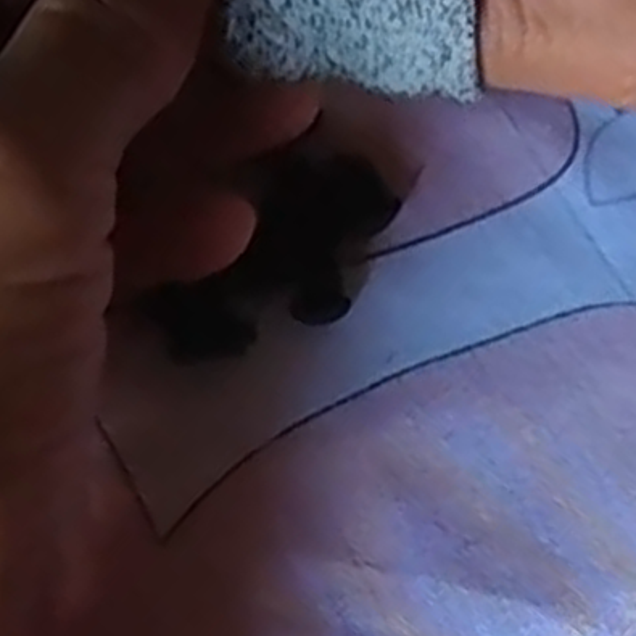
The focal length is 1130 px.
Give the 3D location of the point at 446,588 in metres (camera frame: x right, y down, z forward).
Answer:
(0.023, 0.048, 0.197)

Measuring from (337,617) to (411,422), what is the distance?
0.126ft

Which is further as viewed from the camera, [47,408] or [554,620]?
[554,620]

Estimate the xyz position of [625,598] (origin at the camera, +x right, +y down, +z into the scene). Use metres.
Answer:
(0.054, 0.049, 0.200)

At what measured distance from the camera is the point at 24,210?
5.23 inches

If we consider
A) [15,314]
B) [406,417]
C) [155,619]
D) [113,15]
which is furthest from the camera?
[406,417]

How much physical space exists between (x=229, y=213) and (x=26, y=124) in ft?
0.16

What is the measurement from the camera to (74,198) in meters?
0.14

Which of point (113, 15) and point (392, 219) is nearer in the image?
point (113, 15)

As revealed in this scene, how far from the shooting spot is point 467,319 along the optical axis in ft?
0.71

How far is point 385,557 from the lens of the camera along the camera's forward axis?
0.651 ft

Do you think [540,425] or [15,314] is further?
[540,425]

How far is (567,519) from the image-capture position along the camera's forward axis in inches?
8.04

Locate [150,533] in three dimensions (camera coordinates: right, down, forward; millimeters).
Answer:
(-30, 38, 197)

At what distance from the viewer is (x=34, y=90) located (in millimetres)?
141

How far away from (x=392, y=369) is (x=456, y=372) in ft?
0.04

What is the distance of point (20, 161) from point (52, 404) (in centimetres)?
2.9

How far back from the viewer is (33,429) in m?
0.13

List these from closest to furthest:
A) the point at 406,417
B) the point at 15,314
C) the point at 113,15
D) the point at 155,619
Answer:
the point at 15,314 → the point at 113,15 → the point at 155,619 → the point at 406,417

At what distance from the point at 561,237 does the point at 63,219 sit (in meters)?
0.12

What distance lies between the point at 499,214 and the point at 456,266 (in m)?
0.01

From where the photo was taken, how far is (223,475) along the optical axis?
20.3cm

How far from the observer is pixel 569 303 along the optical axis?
8.60 inches
